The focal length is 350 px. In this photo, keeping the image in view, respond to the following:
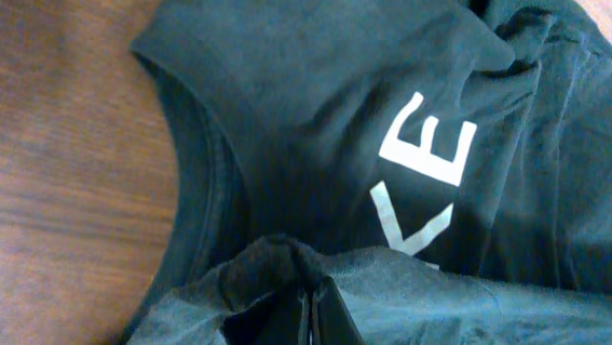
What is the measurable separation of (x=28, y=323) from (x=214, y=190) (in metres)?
0.095

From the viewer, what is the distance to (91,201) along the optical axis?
6.25 inches

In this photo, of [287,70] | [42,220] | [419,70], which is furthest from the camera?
[419,70]

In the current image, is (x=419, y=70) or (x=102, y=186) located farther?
(x=419, y=70)

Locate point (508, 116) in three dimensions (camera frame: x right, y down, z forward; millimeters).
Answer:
(149, -41, 252)

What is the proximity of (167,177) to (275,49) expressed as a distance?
85 millimetres

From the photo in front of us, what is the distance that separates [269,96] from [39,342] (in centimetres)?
15.3

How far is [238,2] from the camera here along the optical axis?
0.172 m

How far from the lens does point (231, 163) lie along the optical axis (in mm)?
179

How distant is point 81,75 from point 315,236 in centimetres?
13.7

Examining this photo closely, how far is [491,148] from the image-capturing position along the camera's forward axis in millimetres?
249

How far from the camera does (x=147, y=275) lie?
0.568 ft

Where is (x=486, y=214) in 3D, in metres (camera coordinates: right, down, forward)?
(0.130, 0.030, 0.248)

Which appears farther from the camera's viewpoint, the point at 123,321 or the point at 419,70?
the point at 419,70

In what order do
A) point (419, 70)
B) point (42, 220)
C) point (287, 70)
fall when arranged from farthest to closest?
point (419, 70), point (287, 70), point (42, 220)

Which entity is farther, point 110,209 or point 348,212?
point 348,212

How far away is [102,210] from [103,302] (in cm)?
4.3

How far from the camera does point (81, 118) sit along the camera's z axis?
15.4cm

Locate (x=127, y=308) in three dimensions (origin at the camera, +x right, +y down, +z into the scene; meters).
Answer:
(-0.086, 0.065, 0.170)

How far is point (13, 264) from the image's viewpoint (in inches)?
5.85

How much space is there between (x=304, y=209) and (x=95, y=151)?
105 mm

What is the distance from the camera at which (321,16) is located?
18.9 centimetres

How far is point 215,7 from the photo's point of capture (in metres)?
0.168
